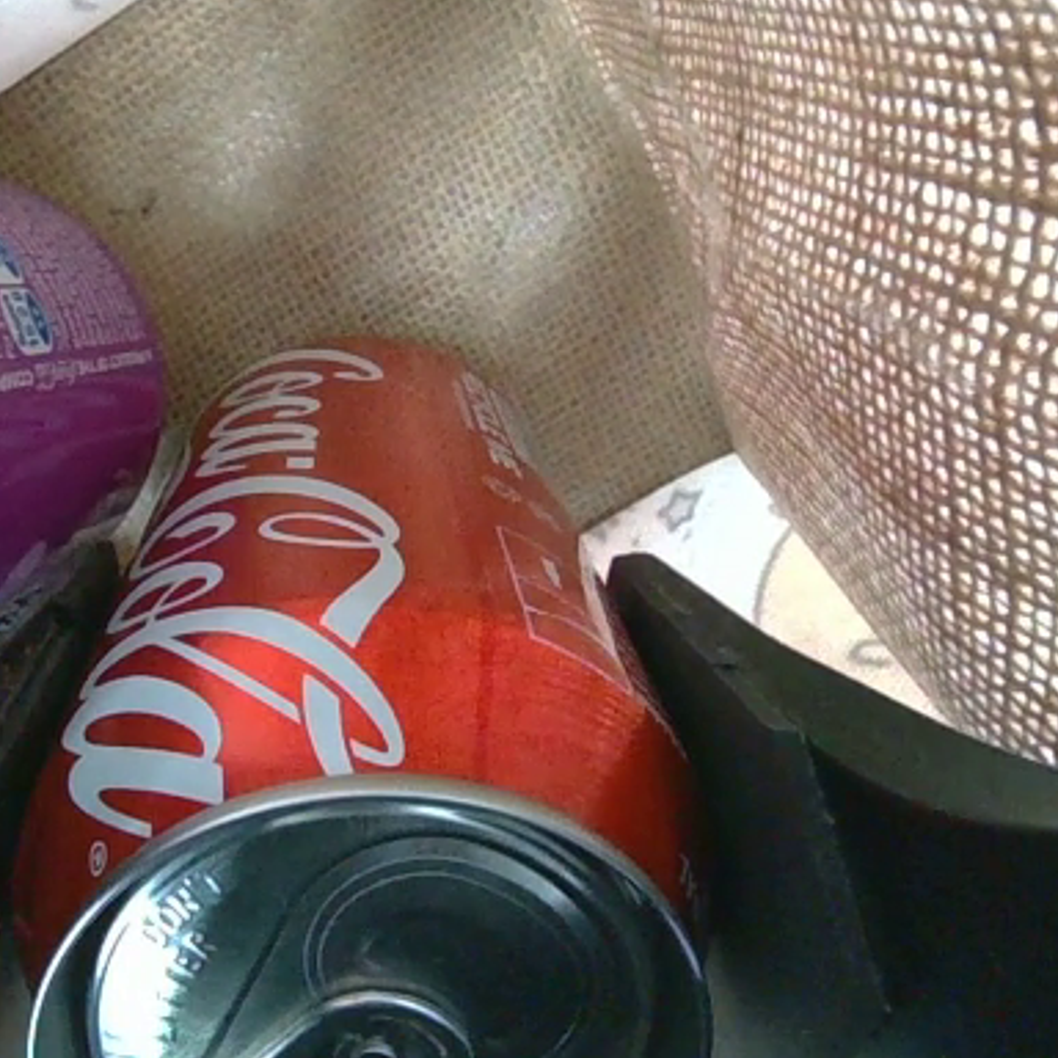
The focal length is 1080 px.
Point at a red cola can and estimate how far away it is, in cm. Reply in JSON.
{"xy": [359, 822], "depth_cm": 7.8}
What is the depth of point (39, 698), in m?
0.10
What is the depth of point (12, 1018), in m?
0.10
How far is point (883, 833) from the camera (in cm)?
6.5
